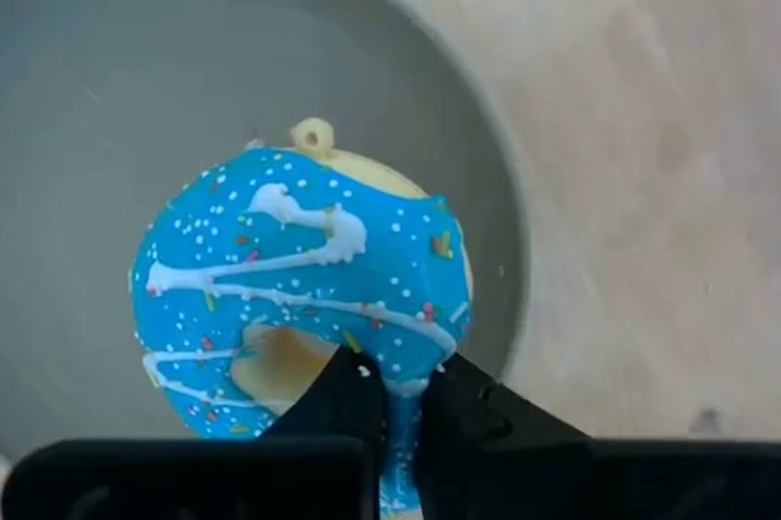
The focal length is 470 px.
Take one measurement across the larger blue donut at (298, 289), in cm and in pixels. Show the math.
Physical size ≈ 6.5 cm
Edges: (133, 265), (441, 363)
Apparent size = √((441 − 133)² + (363 − 265)²) = 323 px
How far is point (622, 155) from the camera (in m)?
0.144
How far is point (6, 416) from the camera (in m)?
0.168
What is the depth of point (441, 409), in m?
0.070
